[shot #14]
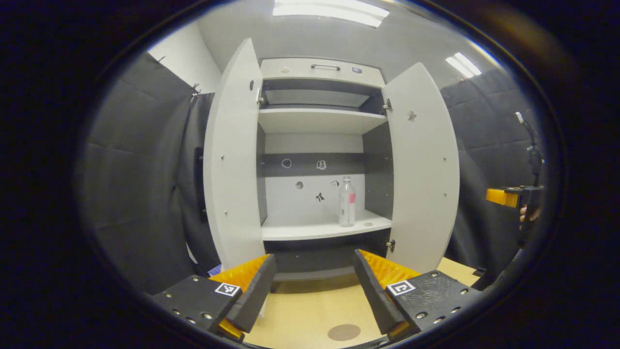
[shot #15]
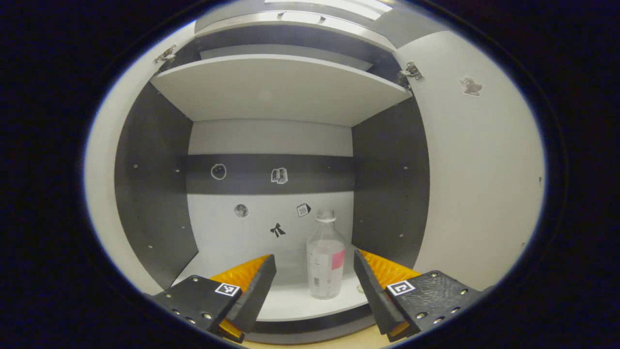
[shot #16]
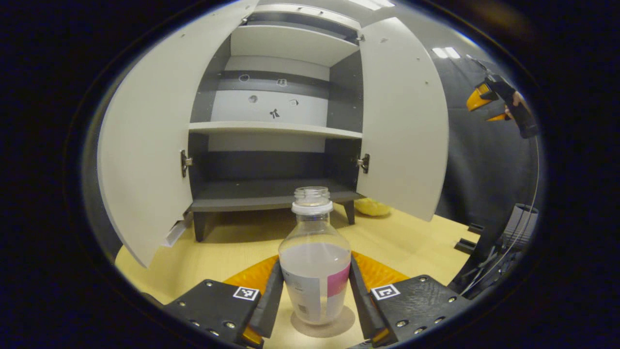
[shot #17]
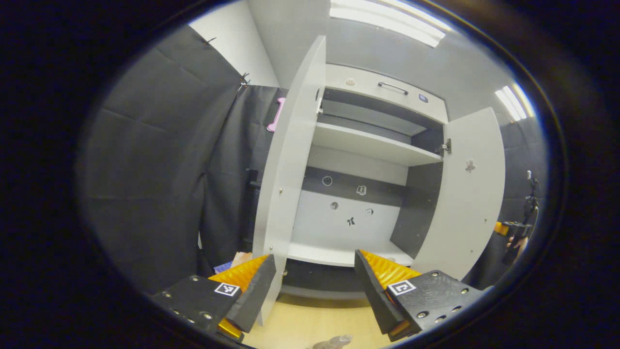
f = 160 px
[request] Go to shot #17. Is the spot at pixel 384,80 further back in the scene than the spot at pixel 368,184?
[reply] No
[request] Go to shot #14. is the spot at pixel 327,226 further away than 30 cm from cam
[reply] Yes
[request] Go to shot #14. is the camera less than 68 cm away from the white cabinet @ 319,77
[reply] Yes
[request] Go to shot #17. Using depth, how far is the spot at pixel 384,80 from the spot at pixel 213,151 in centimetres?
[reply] Approx. 105 cm
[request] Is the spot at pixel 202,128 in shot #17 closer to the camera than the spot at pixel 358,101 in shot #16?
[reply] No
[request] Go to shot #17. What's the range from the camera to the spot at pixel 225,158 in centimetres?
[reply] Approx. 88 cm
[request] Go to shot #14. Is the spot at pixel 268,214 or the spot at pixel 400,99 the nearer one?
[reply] The spot at pixel 400,99
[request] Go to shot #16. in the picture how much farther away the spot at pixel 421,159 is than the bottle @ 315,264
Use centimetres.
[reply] Approx. 18 cm
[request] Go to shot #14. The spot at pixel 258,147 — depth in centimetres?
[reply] Approx. 55 cm
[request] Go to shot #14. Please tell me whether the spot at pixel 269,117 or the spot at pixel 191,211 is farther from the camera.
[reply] The spot at pixel 191,211
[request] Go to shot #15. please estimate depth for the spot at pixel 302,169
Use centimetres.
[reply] Approx. 43 cm
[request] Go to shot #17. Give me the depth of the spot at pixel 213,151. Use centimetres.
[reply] Approx. 87 cm
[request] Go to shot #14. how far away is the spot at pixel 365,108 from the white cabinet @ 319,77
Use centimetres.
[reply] Approx. 32 cm
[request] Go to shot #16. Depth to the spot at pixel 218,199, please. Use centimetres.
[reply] Approx. 35 cm
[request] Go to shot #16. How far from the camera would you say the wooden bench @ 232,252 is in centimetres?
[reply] Approx. 30 cm
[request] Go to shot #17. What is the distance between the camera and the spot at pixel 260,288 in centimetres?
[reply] Approx. 9 cm
